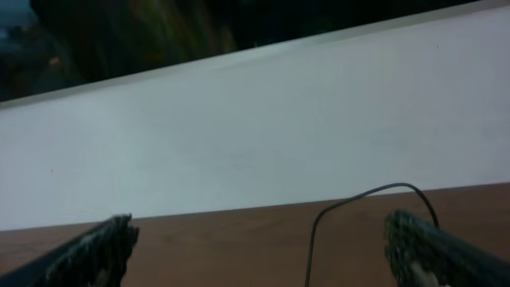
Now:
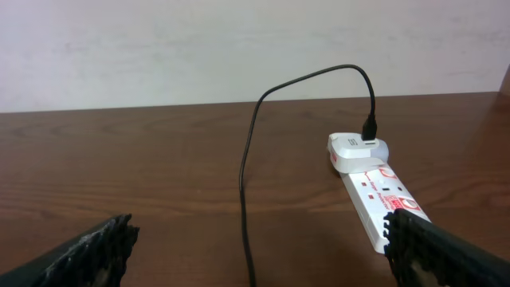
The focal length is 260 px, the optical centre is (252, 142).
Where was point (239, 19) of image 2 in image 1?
[289, 134]
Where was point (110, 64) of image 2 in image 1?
[179, 180]
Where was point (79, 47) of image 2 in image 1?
[155, 168]
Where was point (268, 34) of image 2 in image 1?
[317, 143]
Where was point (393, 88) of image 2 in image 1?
[456, 180]
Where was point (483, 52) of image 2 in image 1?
out of view
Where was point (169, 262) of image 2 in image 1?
out of view
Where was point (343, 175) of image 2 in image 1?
out of view
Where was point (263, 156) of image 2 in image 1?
[330, 273]
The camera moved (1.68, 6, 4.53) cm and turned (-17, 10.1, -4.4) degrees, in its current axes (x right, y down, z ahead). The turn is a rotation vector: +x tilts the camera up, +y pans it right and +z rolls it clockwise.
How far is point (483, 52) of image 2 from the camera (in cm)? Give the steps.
In image 1: out of view, so can't triangulate
Depth ≈ 55.9 cm
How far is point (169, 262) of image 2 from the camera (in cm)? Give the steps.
In image 1: out of view, so can't triangulate
Depth ≈ 27.1 cm
